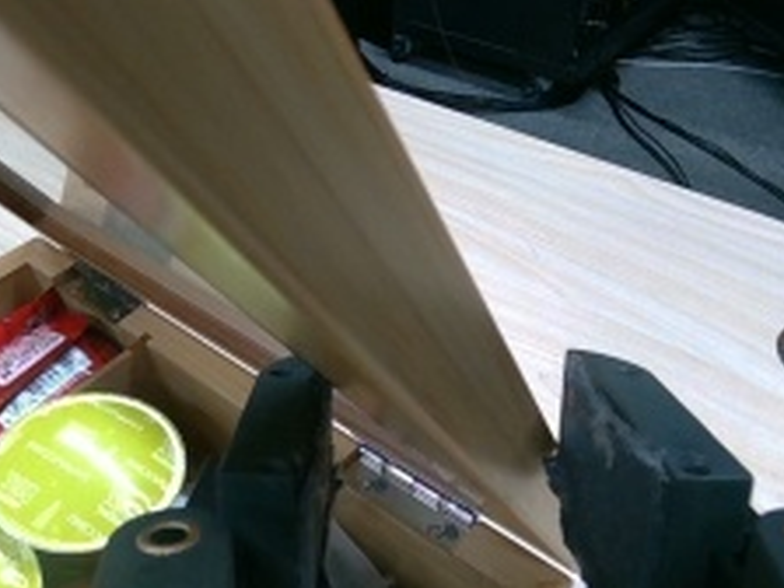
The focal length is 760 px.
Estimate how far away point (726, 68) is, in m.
1.870
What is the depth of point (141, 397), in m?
0.247
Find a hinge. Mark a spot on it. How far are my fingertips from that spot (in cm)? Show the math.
Where the fingertips would meet: pixel (440, 404), depth ≈ 11.2 cm
Hinge: pixel (435, 512), depth ≈ 19.4 cm
Ahead = object depth - fingertip depth = 19.4 - 11.2 = 8.2 cm
Right of the fingertips ≈ 0.5 cm
Down from the fingertips ≈ 3.2 cm
Straight-line distance = sqrt(ahead^2 + right^2 + down^2) = sqrt(8.2^2 + 0.5^2 + 3.2^2) = 8.8 cm
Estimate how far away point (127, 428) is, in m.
0.221
